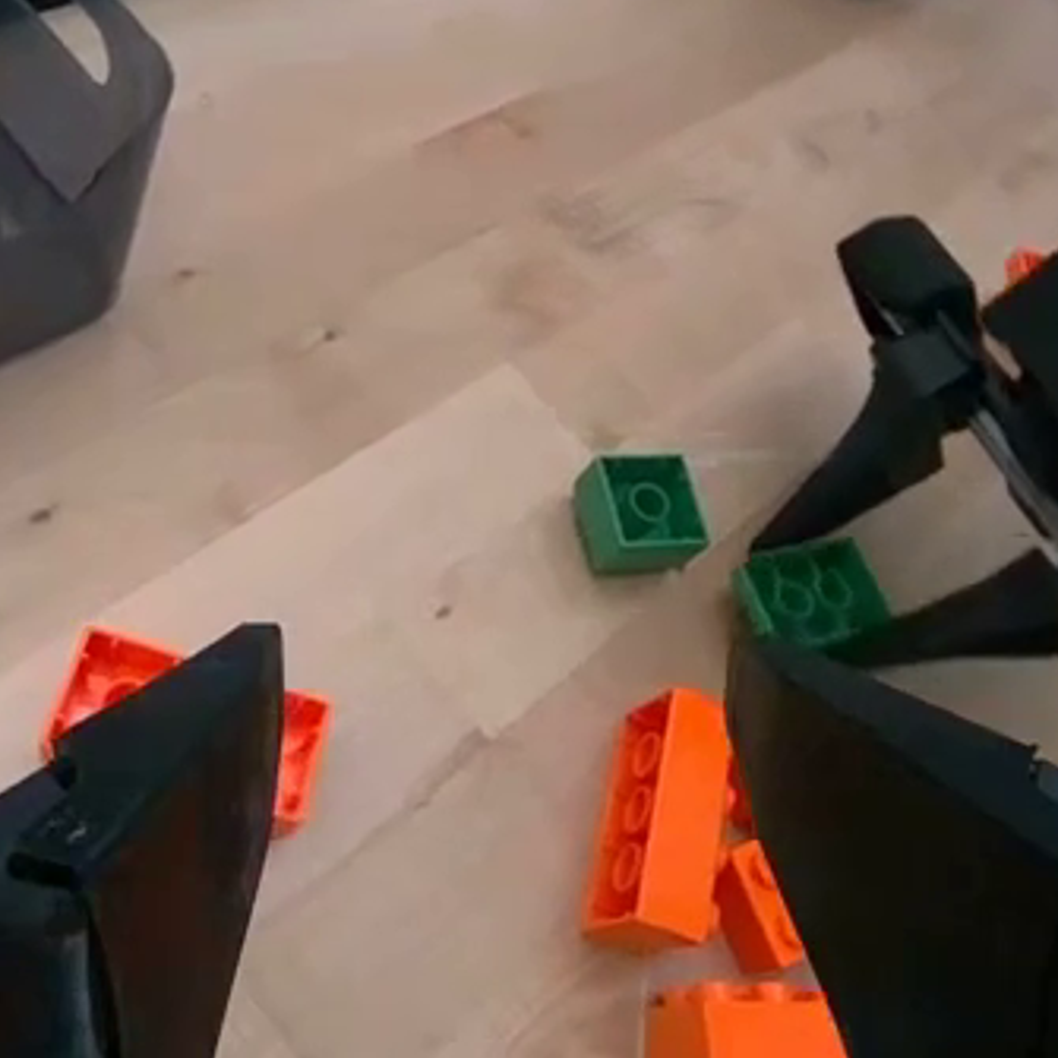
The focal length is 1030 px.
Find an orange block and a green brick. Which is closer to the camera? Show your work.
Orange block: pixel (645, 911), depth ≈ 25.3 cm
Green brick: pixel (639, 519), depth ≈ 32.3 cm
Comparison: 25.3 < 32.3
Closer to the camera: orange block
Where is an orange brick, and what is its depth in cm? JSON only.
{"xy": [759, 930], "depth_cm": 27.1}
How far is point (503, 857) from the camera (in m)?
0.280
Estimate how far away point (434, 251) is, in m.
0.374
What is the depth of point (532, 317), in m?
0.372
